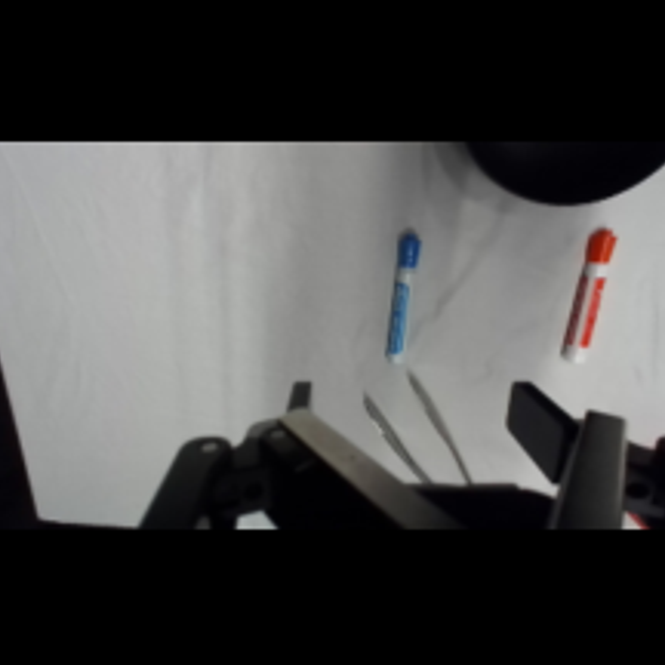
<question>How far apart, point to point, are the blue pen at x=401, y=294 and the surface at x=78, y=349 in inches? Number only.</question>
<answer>13.3</answer>
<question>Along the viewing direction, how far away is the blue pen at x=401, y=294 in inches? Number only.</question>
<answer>13.6</answer>
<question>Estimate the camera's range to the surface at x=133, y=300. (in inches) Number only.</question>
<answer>14.7</answer>
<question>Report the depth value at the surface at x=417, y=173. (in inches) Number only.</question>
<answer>12.9</answer>
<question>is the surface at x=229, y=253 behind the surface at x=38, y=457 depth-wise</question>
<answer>no</answer>
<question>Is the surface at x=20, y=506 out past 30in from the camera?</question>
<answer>no</answer>
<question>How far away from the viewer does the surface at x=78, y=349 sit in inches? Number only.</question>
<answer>15.4</answer>
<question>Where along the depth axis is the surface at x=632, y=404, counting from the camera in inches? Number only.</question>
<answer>14.6</answer>
